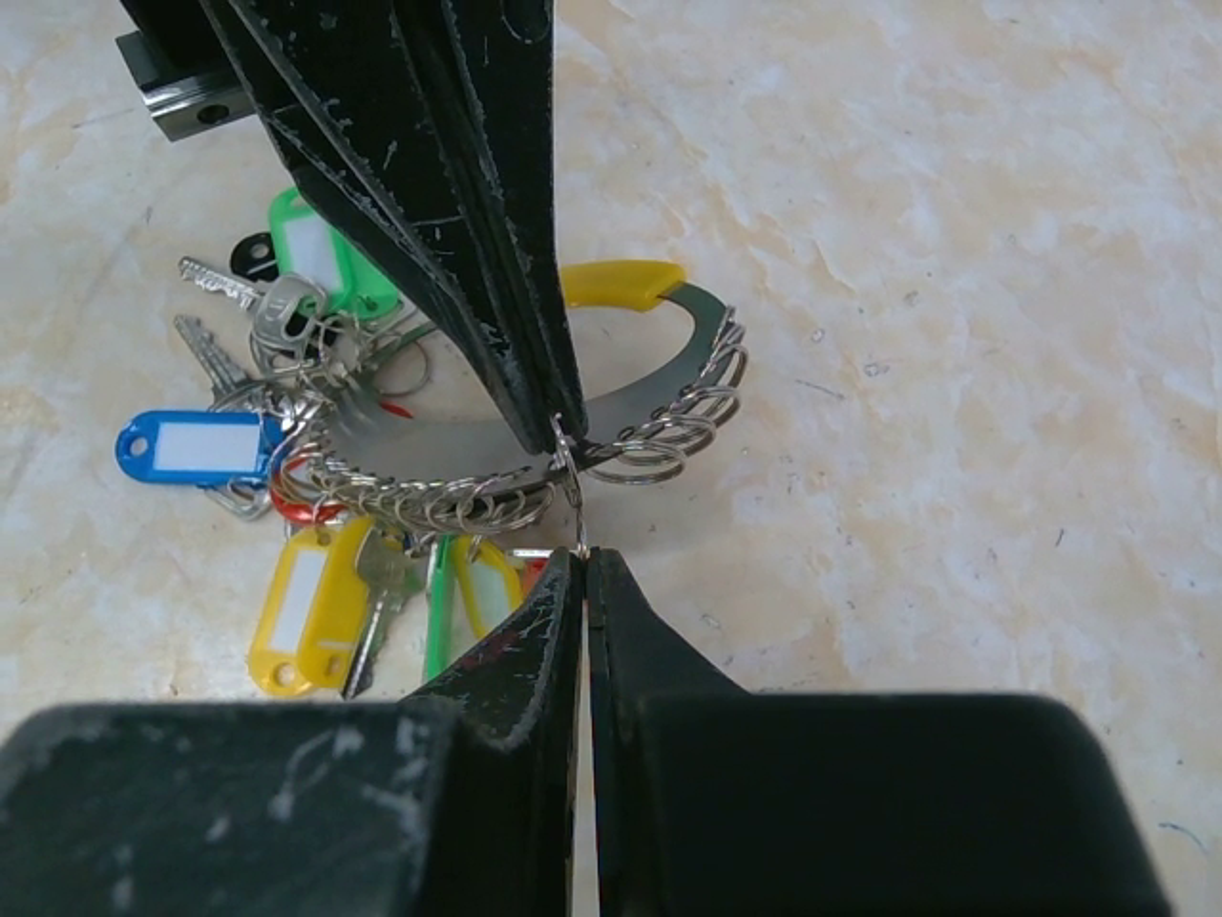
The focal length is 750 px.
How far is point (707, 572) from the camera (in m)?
0.244
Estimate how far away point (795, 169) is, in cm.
30.3
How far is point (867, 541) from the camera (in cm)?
25.8
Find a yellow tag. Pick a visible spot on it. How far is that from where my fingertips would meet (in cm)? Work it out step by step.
Where the fingertips would meet: at (592, 566), depth ≈ 14.9 cm
Yellow tag: at (312, 621), depth ≈ 20.7 cm
Ahead = object depth - fingertip depth = 20.7 - 14.9 = 5.8 cm
Right of the fingertips ≈ -7.9 cm
Down from the fingertips ≈ 2.3 cm
Straight-line distance = √(ahead² + right² + down²) = √(5.8² + (-7.9)² + 2.3²) = 10.1 cm
